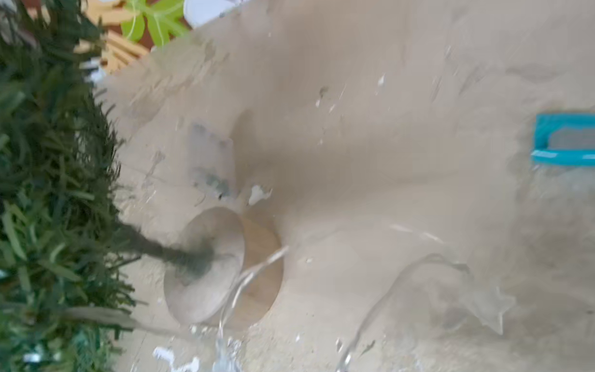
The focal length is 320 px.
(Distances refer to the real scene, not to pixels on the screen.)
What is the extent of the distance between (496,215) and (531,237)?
2.5 centimetres

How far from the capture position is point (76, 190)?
0.560ft

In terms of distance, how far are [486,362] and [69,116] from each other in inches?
10.04

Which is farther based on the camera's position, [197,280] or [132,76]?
[132,76]

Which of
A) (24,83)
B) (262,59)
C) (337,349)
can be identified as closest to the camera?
(24,83)

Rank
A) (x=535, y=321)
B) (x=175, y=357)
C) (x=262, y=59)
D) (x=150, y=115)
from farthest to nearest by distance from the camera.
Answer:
(x=150, y=115) > (x=262, y=59) > (x=175, y=357) > (x=535, y=321)

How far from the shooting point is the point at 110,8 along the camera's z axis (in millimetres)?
638

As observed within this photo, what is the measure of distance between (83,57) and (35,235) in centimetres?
8.7

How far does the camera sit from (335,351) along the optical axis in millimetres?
233

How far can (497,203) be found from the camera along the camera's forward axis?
208mm

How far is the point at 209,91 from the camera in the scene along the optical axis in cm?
49.5

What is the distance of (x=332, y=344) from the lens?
0.237 meters

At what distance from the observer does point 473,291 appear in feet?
0.640

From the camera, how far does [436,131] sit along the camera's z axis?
0.256 m

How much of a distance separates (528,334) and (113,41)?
2.630 feet

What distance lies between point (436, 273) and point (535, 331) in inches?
2.52

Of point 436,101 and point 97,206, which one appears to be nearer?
point 97,206

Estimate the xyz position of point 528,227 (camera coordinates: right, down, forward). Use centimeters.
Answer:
(14.8, 2.4, 19.1)

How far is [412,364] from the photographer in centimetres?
19.9

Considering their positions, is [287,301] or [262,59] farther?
[262,59]

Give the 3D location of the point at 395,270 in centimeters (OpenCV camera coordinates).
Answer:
(7.4, 5.9, 23.1)

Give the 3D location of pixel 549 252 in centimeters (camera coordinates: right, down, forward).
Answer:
(15.3, 3.8, 17.9)

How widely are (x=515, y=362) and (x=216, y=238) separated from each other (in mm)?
228
